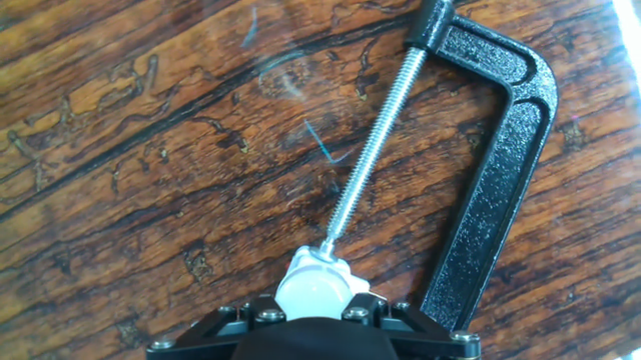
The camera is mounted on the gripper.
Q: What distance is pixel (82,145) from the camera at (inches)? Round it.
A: 14 in.
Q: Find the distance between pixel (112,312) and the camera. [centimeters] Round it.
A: 36 cm.
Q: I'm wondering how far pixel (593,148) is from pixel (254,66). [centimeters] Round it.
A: 28 cm.
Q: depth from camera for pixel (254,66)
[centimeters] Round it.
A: 36 cm.
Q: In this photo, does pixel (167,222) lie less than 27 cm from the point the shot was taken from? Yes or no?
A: No.
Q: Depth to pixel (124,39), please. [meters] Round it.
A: 0.36 m.
